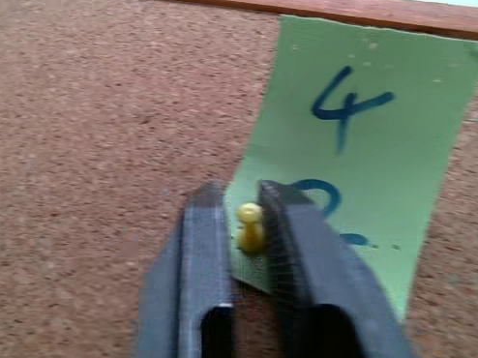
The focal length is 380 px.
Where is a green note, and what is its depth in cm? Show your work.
Pixel: (358, 124)
Opposite edges: (257, 123), (440, 180)
Size in the image = √((440 - 257)² + (180 - 123)²) = 192 px
Actual size ≈ 5.1 cm
Depth = focal length · actual size / size in the image = 380 · 5.1 / 192 = 10.1 cm
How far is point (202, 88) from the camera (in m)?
0.14
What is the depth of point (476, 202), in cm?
9.9
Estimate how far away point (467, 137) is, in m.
0.11
